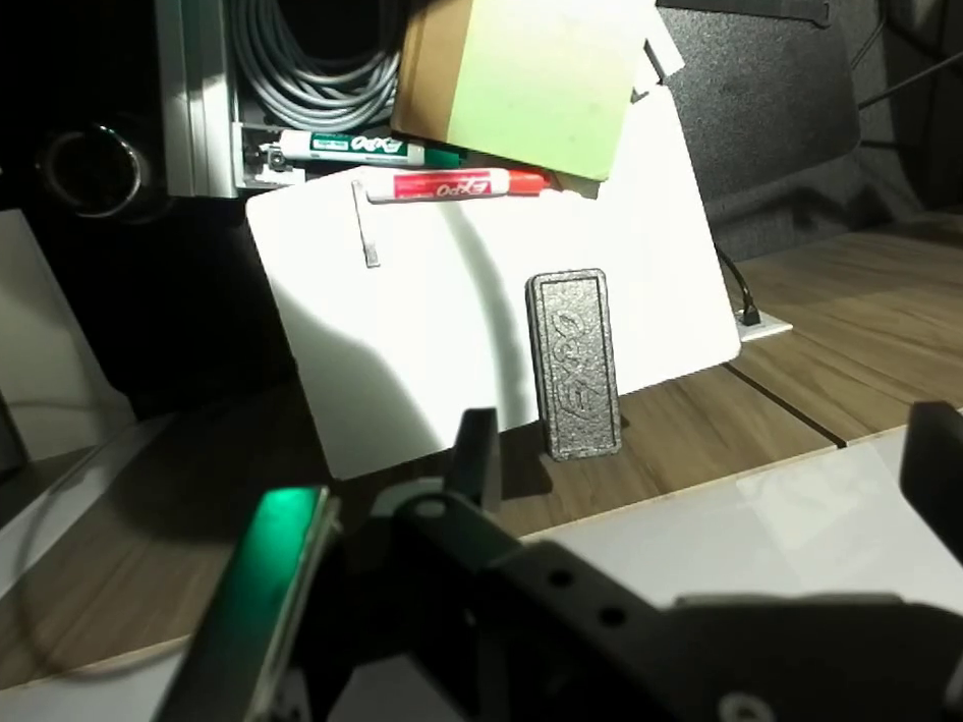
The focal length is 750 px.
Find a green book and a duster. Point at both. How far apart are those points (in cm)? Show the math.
Green book: pixel (543, 81), depth ≈ 48.5 cm
Duster: pixel (577, 367), depth ≈ 50.8 cm
Offset across the image ≈ 18.7 cm
Depth offset = 50.8 - 48.5 = 2.3 cm
Distance = sqrt(offset across the image^2 + depth offset^2) = sqrt(18.7^2 + 2.3^2) = 18.8 cm
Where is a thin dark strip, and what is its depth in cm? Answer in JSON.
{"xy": [364, 225], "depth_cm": 49.9}
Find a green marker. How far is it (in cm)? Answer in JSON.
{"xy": [358, 148], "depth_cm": 49.7}
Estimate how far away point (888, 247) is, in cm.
142.2
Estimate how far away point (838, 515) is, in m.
0.632
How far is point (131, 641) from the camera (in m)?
0.713
